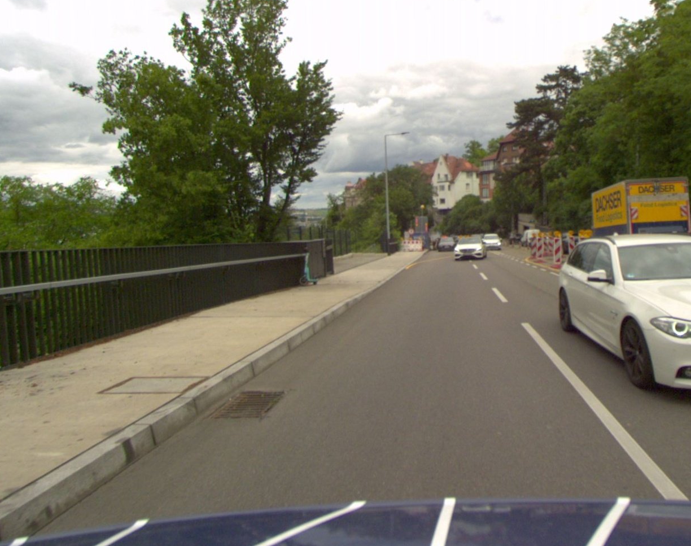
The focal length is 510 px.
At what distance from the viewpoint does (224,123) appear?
14.6 m

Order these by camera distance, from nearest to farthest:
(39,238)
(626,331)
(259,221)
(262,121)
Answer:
(626,331) → (262,121) → (259,221) → (39,238)

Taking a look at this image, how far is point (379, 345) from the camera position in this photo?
812cm

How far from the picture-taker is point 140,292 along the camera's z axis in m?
9.11

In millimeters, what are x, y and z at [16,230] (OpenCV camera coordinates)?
(-14806, -2111, 27719)

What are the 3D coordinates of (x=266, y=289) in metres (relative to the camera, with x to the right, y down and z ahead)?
(-1.91, 0.43, 14.60)

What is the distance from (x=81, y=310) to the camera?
25.8 feet

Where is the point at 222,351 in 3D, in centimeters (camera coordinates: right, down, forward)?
(-157, 106, 767)

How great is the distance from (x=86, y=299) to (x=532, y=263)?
65.4ft

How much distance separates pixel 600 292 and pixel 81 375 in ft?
20.4

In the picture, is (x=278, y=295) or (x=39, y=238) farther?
(x=39, y=238)

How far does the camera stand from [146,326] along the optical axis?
366 inches

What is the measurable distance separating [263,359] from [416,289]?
9720mm

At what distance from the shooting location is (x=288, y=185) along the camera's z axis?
1630cm

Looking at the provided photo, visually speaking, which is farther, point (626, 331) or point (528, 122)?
point (528, 122)

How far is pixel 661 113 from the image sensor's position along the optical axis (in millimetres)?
24404

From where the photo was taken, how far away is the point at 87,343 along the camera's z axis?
7991mm

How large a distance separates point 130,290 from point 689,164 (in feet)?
86.3

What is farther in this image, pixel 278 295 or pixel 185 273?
pixel 278 295

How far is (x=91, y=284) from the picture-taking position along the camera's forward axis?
8027 mm

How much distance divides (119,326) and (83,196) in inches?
1059

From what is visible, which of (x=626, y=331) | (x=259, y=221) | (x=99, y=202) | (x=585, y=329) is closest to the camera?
(x=626, y=331)

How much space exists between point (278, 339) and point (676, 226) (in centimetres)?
1766
